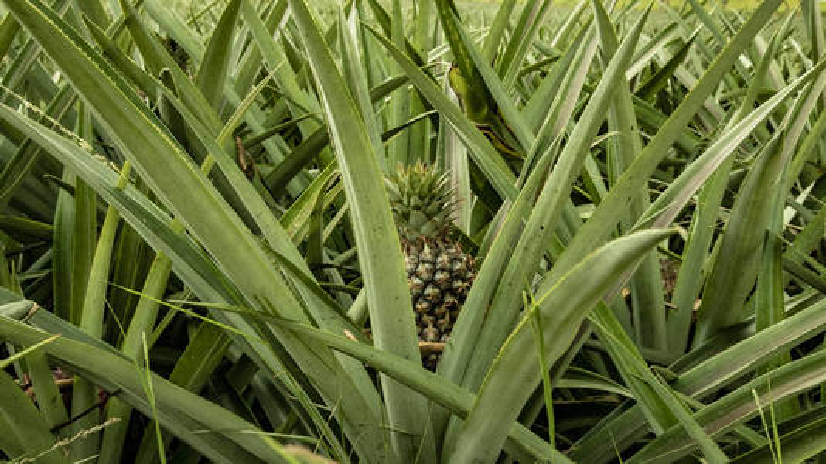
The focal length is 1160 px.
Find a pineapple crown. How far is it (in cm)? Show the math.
Location: (419, 201)
Endpoints: (410, 166), (430, 237)
Apparent size = √((430 - 410)² + (237 - 166)²) = 74 px
Physical size ≈ 9.1 cm
Depth = focal length × physical size / apparent size = 1160 × 9.1 / 74 = 142.6 cm
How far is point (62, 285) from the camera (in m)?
1.448
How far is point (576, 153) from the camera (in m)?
1.191
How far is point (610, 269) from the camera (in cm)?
98.4
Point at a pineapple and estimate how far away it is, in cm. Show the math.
Location: (430, 251)
Endpoints: (416, 164), (435, 367)
Apparent size = √((435 - 416)² + (367 - 164)²) = 204 px
Physical size ≈ 24.8 cm
Depth = focal length × physical size / apparent size = 1160 × 24.8 / 204 = 141.0 cm
